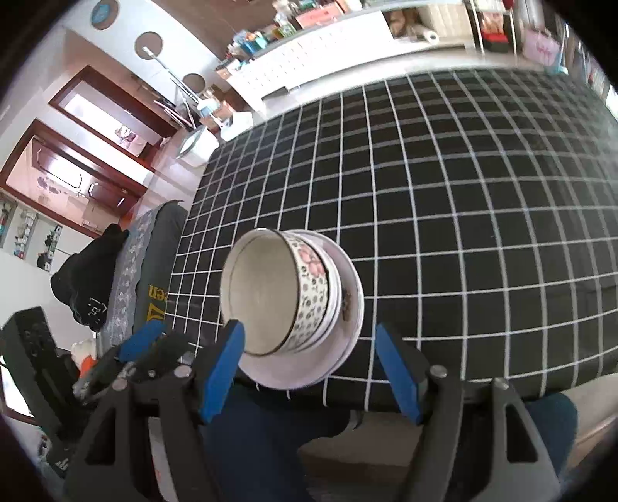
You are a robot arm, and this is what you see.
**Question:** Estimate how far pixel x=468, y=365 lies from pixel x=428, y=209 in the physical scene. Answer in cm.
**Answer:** approx 18.4 centimetres

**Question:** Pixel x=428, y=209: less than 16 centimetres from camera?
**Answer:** No

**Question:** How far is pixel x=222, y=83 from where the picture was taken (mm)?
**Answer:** The camera is 1551 millimetres from pixel x=222, y=83.

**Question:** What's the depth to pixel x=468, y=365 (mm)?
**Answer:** The depth is 181 millimetres.

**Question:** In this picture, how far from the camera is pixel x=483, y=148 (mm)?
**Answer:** Pixel x=483, y=148 sits about 238 millimetres away.

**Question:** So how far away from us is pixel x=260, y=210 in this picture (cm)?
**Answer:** About 39.8 centimetres from the camera.

